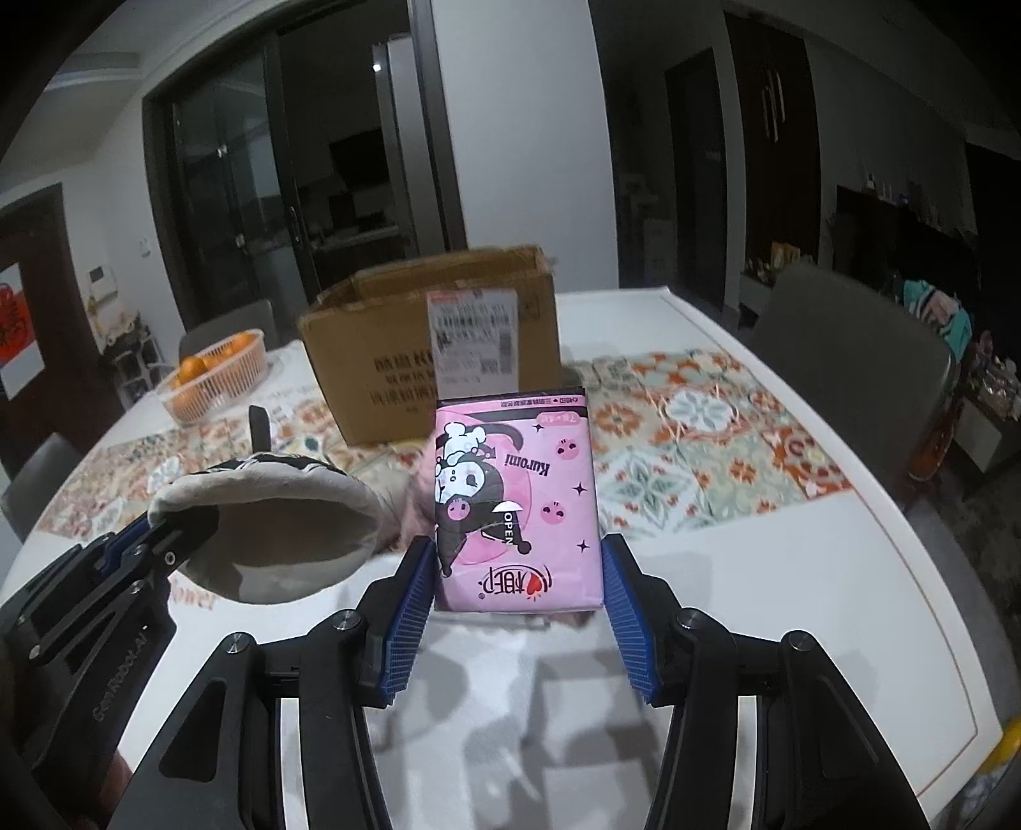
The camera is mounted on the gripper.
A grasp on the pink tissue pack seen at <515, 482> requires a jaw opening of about 48 millimetres.
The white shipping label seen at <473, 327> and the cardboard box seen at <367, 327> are 92 millimetres apart.
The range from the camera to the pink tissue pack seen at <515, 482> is 117 millimetres.
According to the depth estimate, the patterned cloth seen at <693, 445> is 332 millimetres from the camera.
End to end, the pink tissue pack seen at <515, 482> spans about 67 millimetres.
